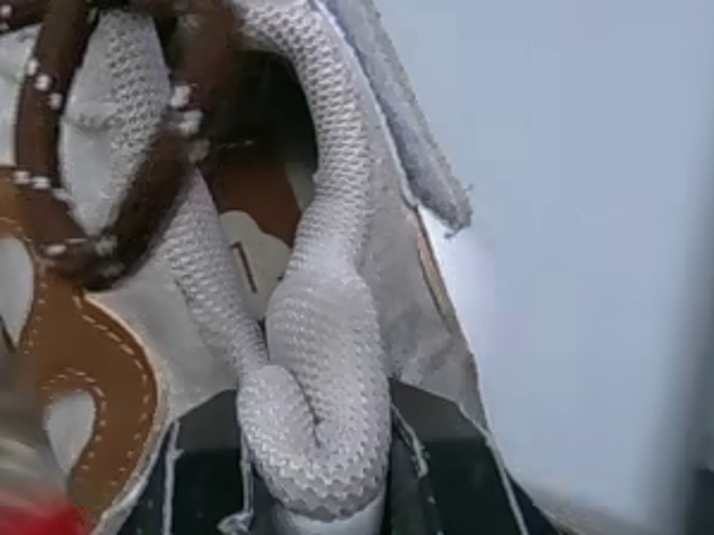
am i right that the spot at [299, 337] is further from camera than the spot at [407, 125]
Answer:
No.
Estimate the camera's range to the spot at [120, 440].
Answer:
0.108 m.
i need the depth for the spot at [165, 337]
Answer:
0.098 m.
what is distance of the spot at [268, 194] to the camera
Answer:
0.107 m.
Between the spot at [154, 5] and the spot at [397, 411], how far is it?
Answer:
0.050 m.
